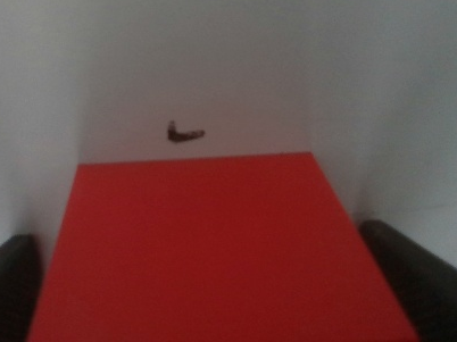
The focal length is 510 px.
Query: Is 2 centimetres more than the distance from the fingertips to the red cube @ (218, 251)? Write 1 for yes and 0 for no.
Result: 0
